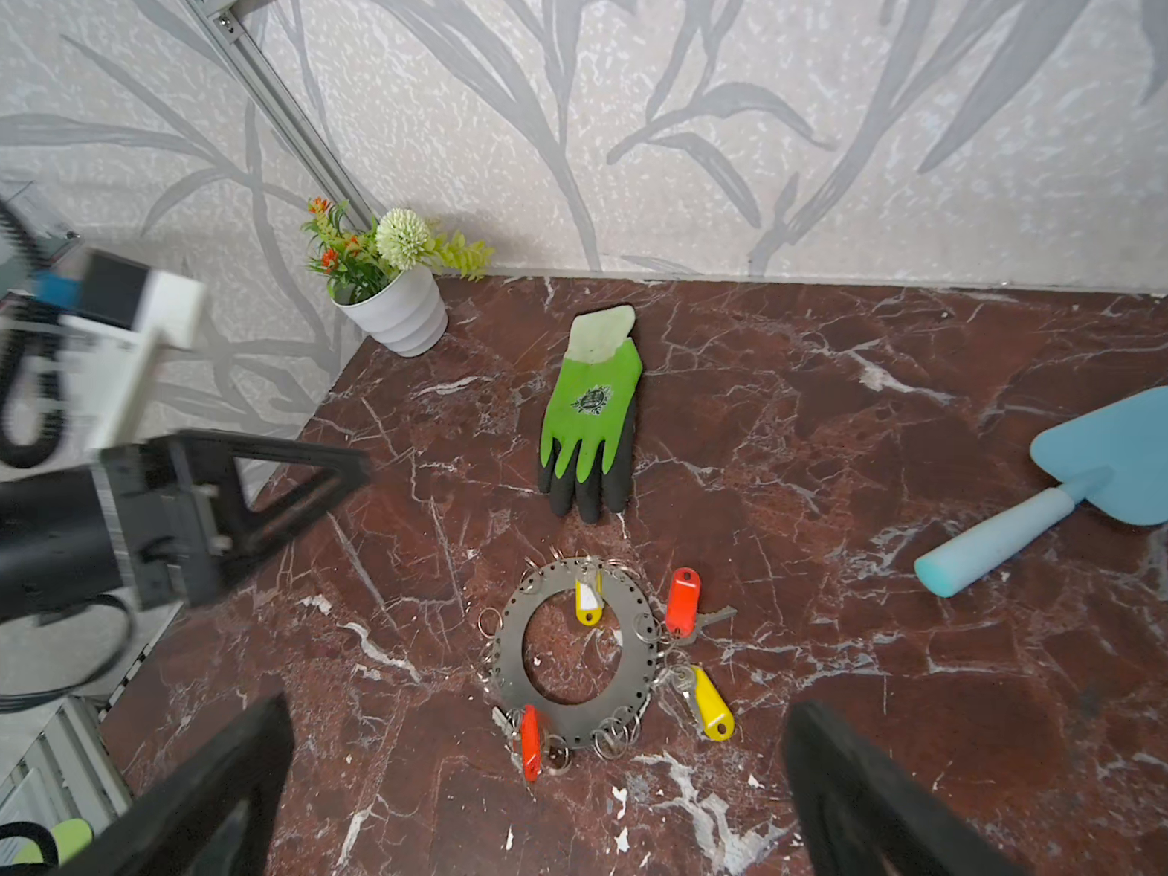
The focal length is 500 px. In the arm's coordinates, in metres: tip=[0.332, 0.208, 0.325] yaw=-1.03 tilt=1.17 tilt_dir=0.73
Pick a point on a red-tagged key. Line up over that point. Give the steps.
Red-tagged key: pixel (683, 601)
Where the gripper would land: (721, 812)
Error right in the image ≈ 0.002 m
Error up in the image ≈ 0.124 m
Image right, in the arm's axes = (cos(yaw), sin(yaw)) = (cos(-1.03), sin(-1.03)) = (0.515, -0.857)
Image up, in the arm's axes = (-sin(yaw), cos(yaw)) = (0.857, 0.515)
Move = error right × image right + error up × image up = 0.002 × (0.515, -0.857) + 0.124 × (0.857, 0.515) = (0.107, 0.062) m
Target = tip + move = (0.332, 0.208) + (0.107, 0.062) = (0.439, 0.270) m
Length of the move = √(0.107² + 0.062²) = 0.124 m
Lined up before the move (within 0.02 m)? 0.124 ≥ 0.02, so no
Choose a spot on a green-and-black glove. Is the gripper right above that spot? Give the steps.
Green-and-black glove: pixel (592, 416)
Where the gripper would land: (721, 812)
Error right in the image ≈ -0.052 m
Error up in the image ≈ 0.306 m
Image right, in the arm's axes = (cos(yaw), sin(yaw)) = (cos(-1.03), sin(-1.03)) = (0.515, -0.857)
Image up, in the arm's axes = (-sin(yaw), cos(yaw)) = (0.857, 0.515)
Move = error right × image right + error up × image up = -0.052 × (0.515, -0.857) + 0.306 × (0.857, 0.515) = (0.235, 0.202) m
Target = tip + move = (0.332, 0.208) + (0.235, 0.202) = (0.567, 0.410) m
Length of the move = √(0.235² + 0.202²) = 0.310 m
Lined up (within 0.02 m)? 0.310 ≥ 0.02, so no
